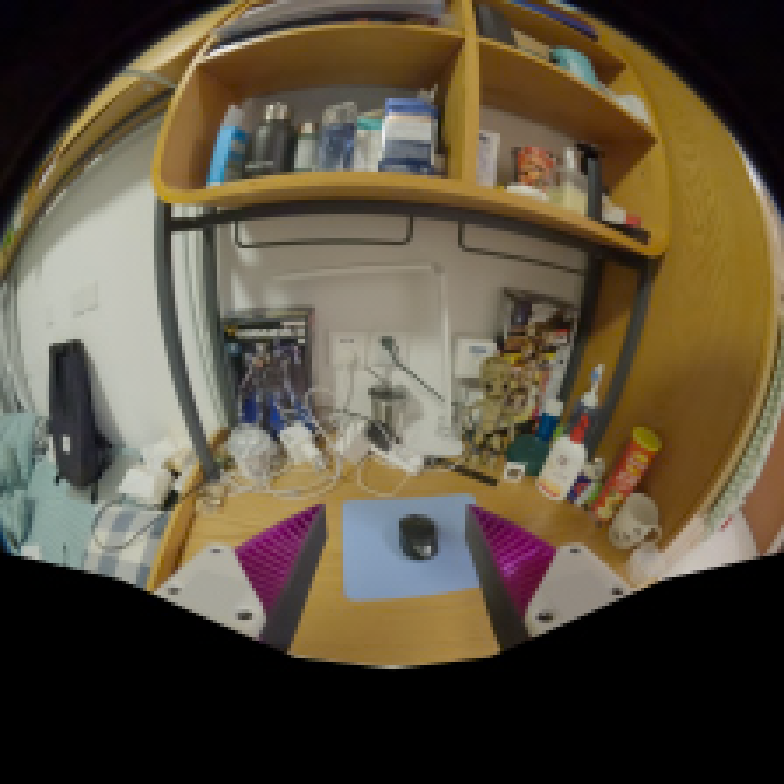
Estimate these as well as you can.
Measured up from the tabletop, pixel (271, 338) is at 27 cm.
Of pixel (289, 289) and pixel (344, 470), pixel (344, 470) is lower.
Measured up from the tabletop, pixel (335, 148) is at 60 cm.
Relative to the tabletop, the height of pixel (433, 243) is 45 cm.
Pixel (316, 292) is 34 cm above the tabletop.
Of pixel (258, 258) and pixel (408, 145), pixel (258, 258) is lower.
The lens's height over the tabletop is 47 cm.
